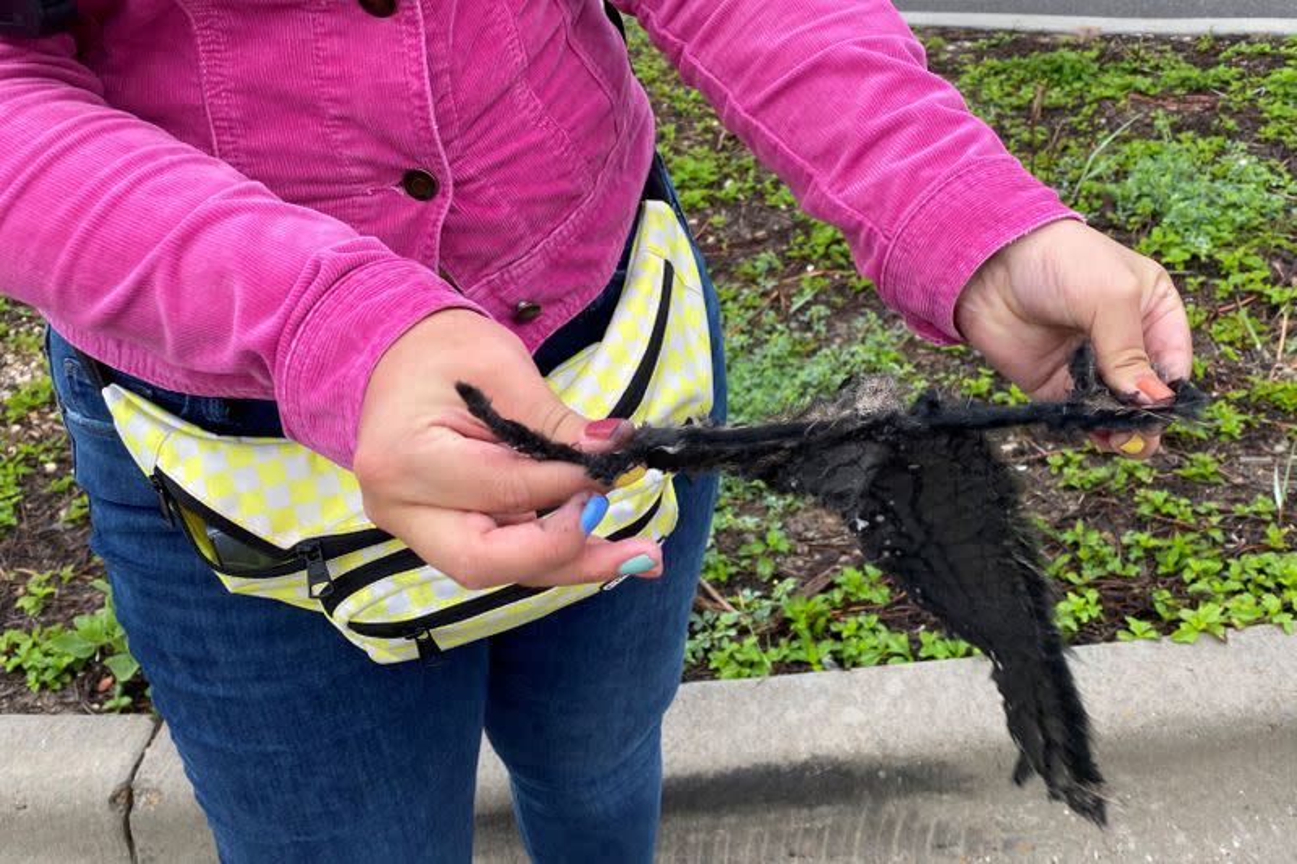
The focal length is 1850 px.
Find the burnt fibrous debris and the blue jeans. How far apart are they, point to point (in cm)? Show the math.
Burnt fibrous debris: pixel (920, 522), depth ~ 105.0 cm
Blue jeans: pixel (385, 723), depth ~ 113.8 cm
Offset in the image plane ~ 34.2 cm
Depth offset = 113.8 - 105.0 = 8.8 cm
Distance = sqrt(offset in the image plane**2 + depth offset**2) = sqrt(34.2**2 + 8.8**2) = 35.3 cm
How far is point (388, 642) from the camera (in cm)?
108.8
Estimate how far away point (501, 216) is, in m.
1.08
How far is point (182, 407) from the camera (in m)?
1.06
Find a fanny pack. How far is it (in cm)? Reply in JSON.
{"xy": [367, 566], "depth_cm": 107.7}
